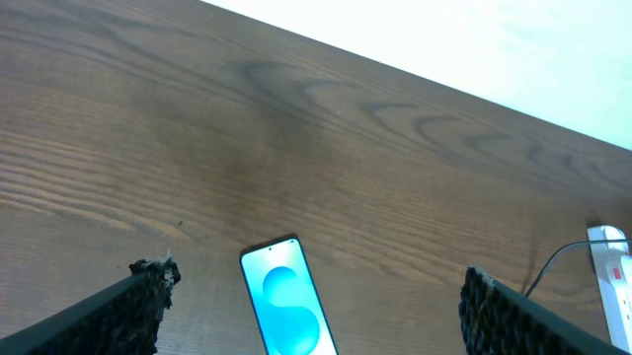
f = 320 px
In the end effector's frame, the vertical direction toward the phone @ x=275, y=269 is down.
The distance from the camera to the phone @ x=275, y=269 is 37.8 cm.
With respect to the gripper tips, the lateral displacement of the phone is 5.1 cm to the left.
